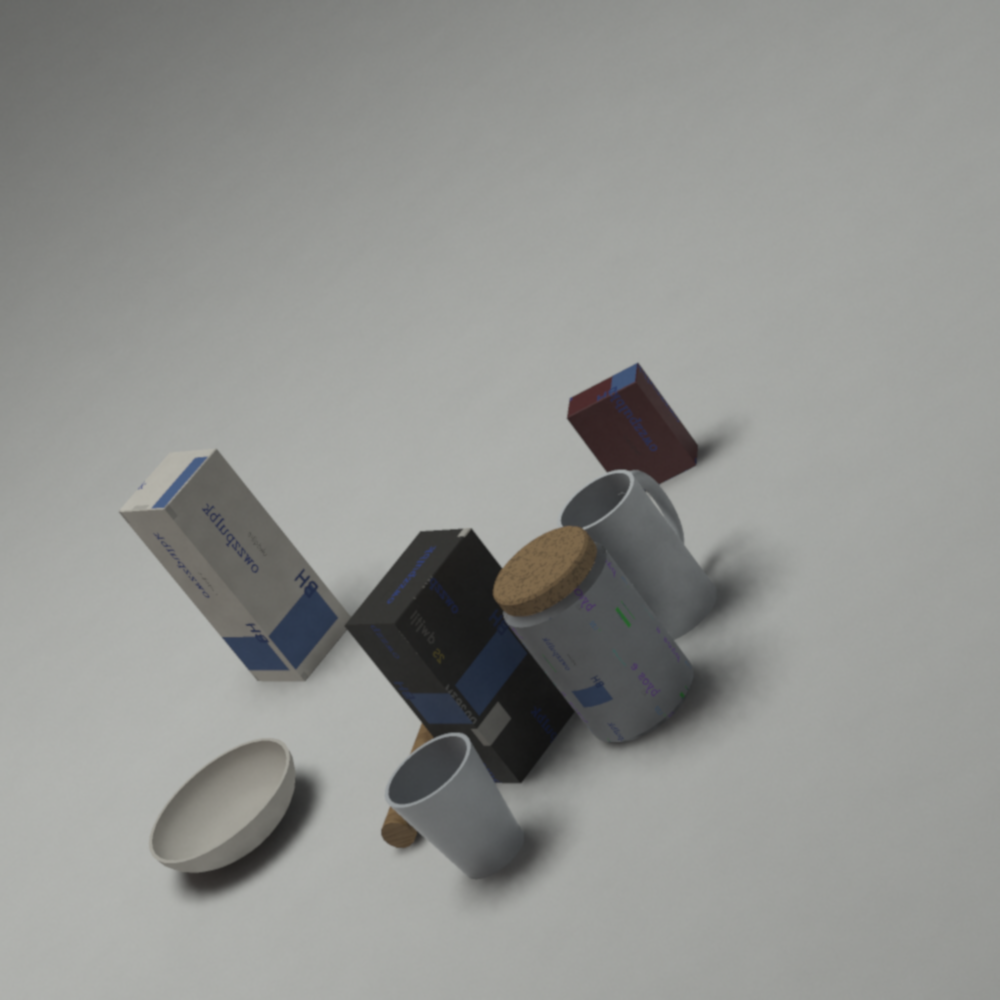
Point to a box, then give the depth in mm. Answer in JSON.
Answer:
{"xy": [236, 565], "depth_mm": 2871}

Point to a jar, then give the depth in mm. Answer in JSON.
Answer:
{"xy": [593, 634], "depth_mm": 2483}

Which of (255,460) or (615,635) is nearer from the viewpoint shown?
(615,635)

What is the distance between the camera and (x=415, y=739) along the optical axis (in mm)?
2670

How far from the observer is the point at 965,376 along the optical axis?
2656mm

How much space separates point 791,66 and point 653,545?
853 millimetres

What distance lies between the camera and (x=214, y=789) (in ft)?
9.22

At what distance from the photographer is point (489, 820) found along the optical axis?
248.5 centimetres

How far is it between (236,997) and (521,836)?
0.25 m

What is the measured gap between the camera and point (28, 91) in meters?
4.75

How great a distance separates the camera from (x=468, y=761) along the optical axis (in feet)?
8.11

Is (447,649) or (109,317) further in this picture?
(109,317)

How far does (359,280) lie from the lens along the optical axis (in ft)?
11.55

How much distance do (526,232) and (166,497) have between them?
644 millimetres

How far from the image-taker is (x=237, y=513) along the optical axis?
2873 mm

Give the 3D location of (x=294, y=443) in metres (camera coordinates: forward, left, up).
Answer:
(3.302, 0.187, 0.051)

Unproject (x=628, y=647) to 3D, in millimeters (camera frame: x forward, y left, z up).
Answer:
(2495, -88, -102)

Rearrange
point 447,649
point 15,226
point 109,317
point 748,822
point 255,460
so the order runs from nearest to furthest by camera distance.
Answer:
point 748,822 < point 447,649 < point 255,460 < point 109,317 < point 15,226

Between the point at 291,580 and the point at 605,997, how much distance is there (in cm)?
69.2
